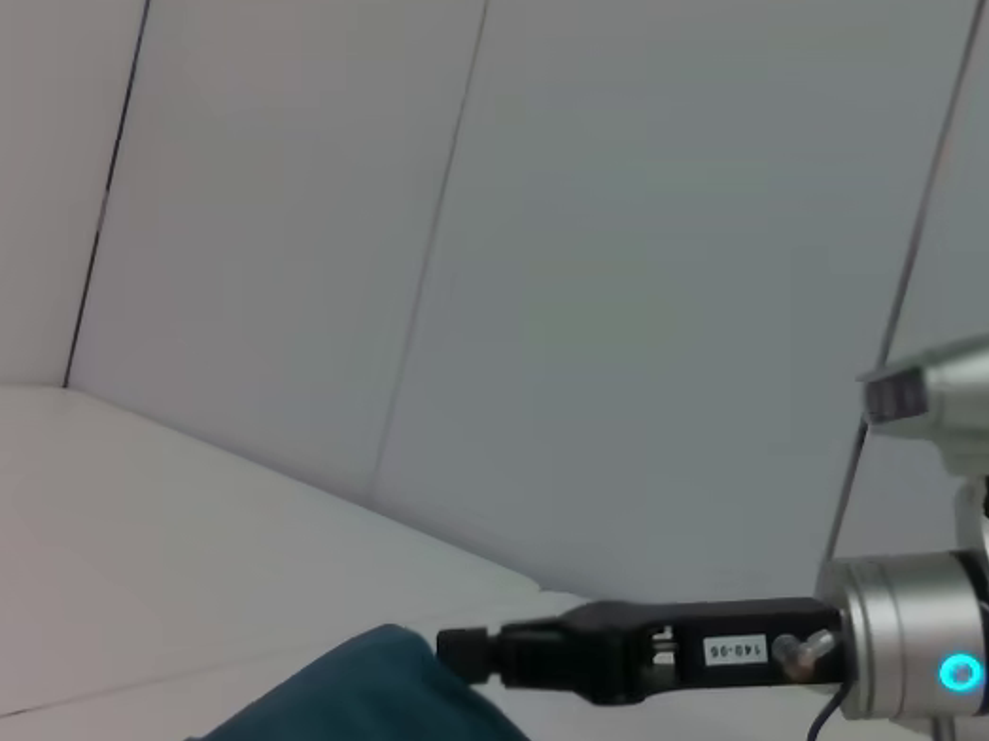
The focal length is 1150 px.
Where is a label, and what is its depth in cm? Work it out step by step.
Location: (725, 649)
Edge pixels: (704, 652), (766, 648)
Apparent size = √((766 - 704)² + (652 - 648)²) = 62 px
Physical size ≈ 2.4 cm
Depth = focal length · physical size / apparent size = 1150 · 2.4 / 62 = 44.5 cm
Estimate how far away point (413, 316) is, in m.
0.970
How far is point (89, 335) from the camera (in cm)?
114.7
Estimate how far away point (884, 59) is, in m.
0.778
